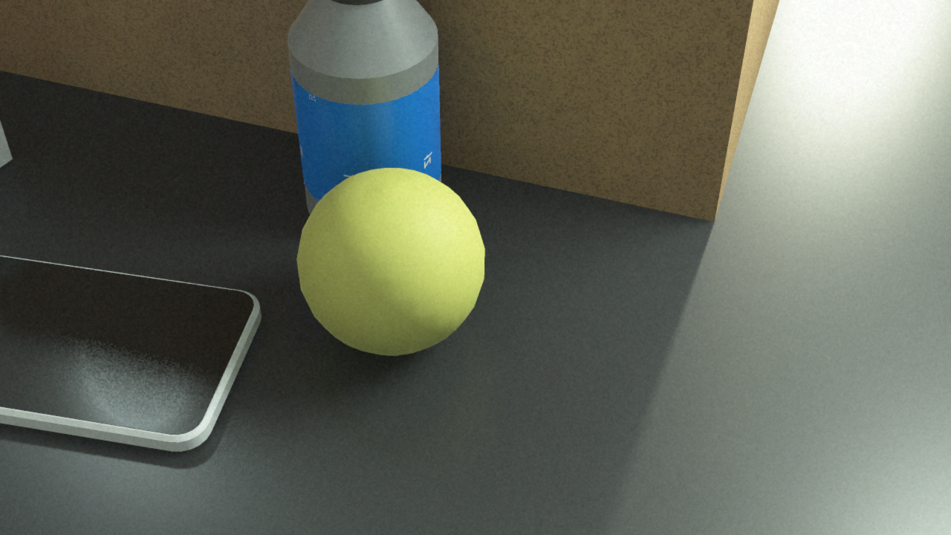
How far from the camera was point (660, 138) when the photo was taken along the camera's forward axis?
19.60 inches

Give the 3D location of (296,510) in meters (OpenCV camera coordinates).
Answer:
(-0.059, 0.080, 0.414)

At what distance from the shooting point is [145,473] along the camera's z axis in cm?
42.4

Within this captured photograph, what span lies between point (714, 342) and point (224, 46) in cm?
24.1

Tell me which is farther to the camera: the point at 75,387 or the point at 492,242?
the point at 492,242

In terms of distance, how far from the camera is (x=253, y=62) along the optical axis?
53.9 cm

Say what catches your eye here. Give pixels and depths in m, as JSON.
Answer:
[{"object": "ball", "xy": [391, 261], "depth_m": 0.417}]

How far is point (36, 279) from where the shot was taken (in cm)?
48.0

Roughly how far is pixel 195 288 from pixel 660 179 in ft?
0.619

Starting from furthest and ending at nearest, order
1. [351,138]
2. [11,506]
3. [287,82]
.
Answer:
1. [287,82]
2. [351,138]
3. [11,506]

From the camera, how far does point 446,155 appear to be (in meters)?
0.540

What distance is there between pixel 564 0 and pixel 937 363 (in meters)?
0.191

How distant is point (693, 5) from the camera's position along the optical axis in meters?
0.454

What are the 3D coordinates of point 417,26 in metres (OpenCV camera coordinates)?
(-0.021, -0.088, 0.461)

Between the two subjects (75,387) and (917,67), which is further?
(917,67)

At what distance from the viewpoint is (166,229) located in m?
0.513

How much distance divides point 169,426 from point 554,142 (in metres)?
0.193

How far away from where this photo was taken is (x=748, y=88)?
0.541m
